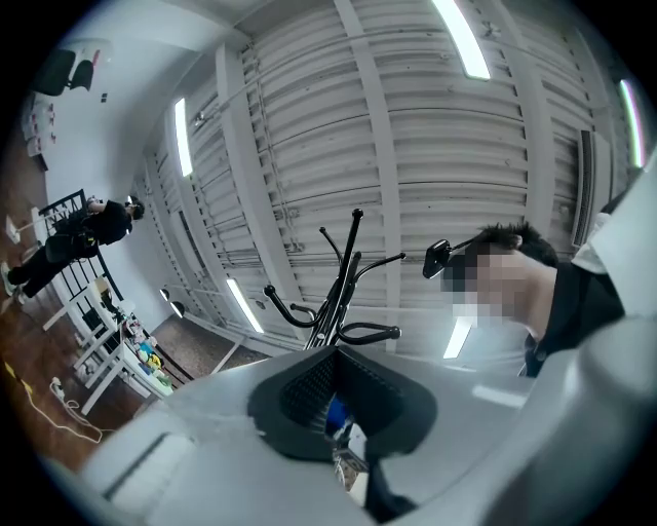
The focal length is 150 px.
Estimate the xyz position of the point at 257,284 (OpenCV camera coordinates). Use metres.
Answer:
(-1.597, 0.325, 2.919)

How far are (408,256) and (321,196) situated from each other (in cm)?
126.1

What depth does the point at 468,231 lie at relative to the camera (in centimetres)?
139.2

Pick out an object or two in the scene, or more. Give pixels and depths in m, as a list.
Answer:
- pole [344, 277]: 0.313 m

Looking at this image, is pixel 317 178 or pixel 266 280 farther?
pixel 266 280

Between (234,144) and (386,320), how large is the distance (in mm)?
3217

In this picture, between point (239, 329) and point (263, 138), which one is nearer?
point (263, 138)

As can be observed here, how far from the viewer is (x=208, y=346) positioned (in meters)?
3.320

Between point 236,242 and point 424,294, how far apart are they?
3.204 m

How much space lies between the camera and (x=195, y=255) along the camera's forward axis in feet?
8.989

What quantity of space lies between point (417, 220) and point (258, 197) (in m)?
1.931

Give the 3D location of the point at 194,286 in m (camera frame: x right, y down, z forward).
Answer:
(-3.947, 0.504, 3.411)

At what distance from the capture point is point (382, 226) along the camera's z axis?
5.597ft

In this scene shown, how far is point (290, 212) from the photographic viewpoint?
1.960 m

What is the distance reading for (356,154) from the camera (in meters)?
1.401

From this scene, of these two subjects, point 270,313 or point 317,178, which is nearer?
point 317,178

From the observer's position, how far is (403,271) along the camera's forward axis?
188.6 centimetres

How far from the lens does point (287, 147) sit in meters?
1.538
